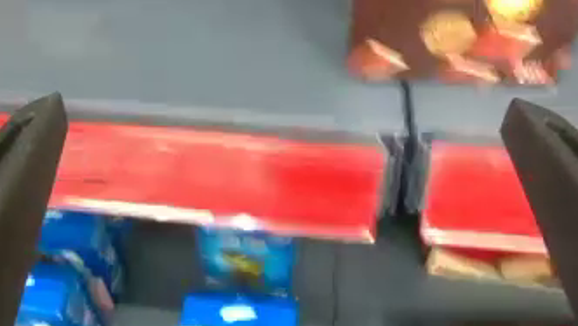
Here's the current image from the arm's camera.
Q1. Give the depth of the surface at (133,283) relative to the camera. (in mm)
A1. The camera sees the surface at (133,283) at a depth of 629 mm.

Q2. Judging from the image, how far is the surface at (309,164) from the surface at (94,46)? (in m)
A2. Measured point to point, the surface at (309,164) and the surface at (94,46) are 0.122 m apart.

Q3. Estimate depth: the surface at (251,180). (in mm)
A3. From where the picture was taken, the surface at (251,180) is about 245 mm away.

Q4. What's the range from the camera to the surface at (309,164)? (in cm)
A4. Looking through the camera, the surface at (309,164) is about 23.8 cm away.

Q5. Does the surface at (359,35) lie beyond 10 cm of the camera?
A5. yes

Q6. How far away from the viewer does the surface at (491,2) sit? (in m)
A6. The surface at (491,2) sits 0.215 m from the camera.

